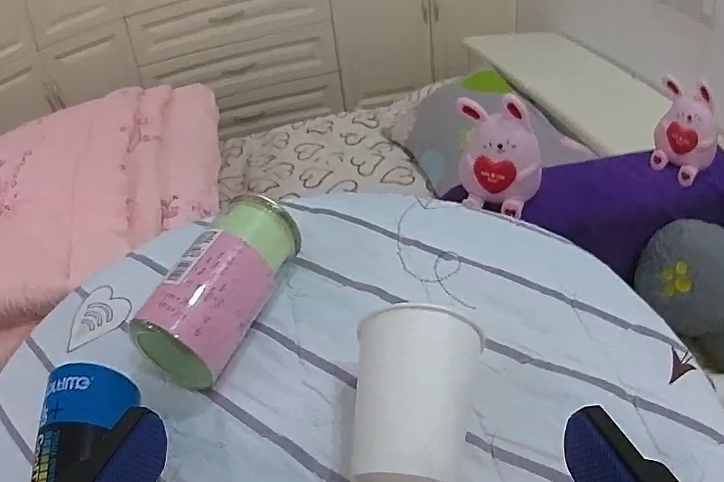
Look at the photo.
* **estimated depth of the pink quilt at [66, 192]:** 883 mm
* **range to the white paper cup at [418, 351]:** 231 mm
* **the pink-green can observed depth:** 288 mm
